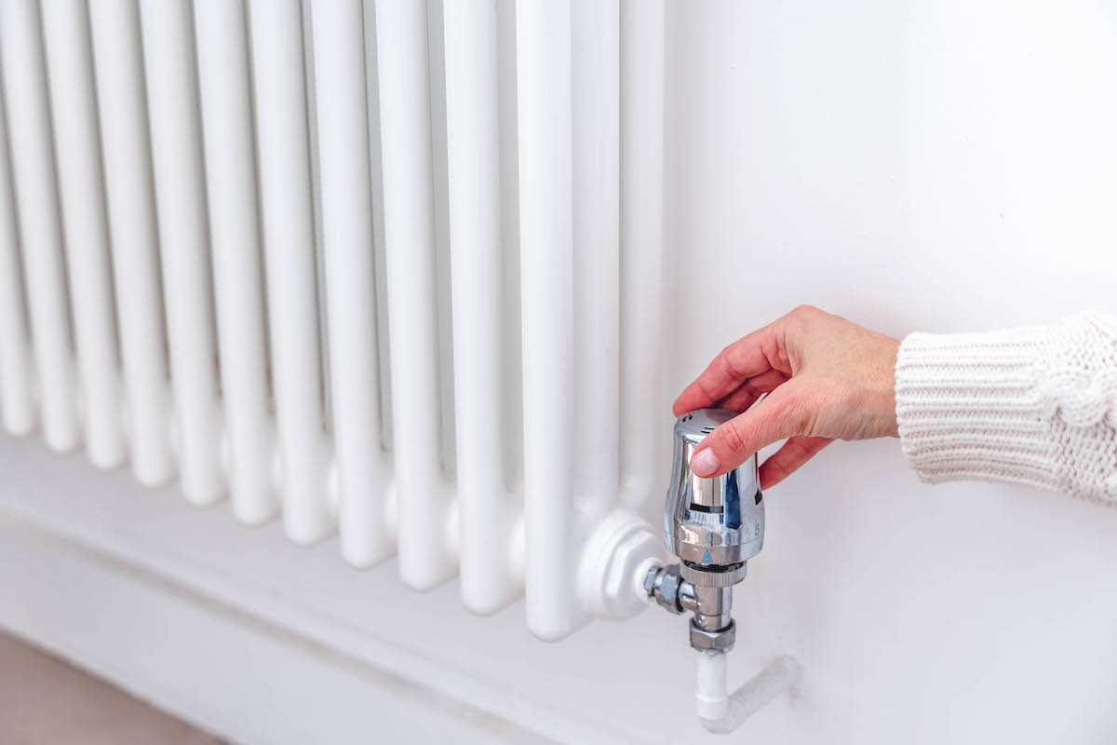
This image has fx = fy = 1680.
(1) Is the metal ridged grip on valve at (713, 576) at less than 200 centimeters from the camera? (Y/N)
Solution: Y
(2) Is the white pipe at (742, 698) at less than 43 centimeters from the camera? (Y/N)
Solution: N
(3) Is the spot at (808, 262) at less than 60 centimeters from the camera? (Y/N)
Solution: N
(4) Is the spot at (230, 137) at less than 200 centimeters from the camera? (Y/N)
Solution: Y
(5) Is the spot at (230, 236) at less than 54 centimeters from the camera? (Y/N)
Solution: N
(6) Is the spot at (356, 362) at less than 50 centimeters from the camera? (Y/N)
Solution: N
(7) Quick check: how far is the white pipe at (742, 698) from the metal ridged grip on valve at (713, 576), in cm? A rough figure will do.
Solution: 11
